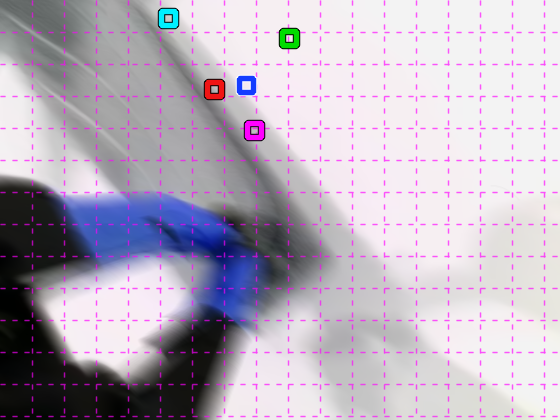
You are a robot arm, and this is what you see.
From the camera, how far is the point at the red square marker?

207 mm

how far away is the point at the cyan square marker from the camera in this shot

212 mm

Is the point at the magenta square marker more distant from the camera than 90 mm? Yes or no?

Yes

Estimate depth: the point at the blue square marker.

206 mm

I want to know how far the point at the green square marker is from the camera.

190 mm

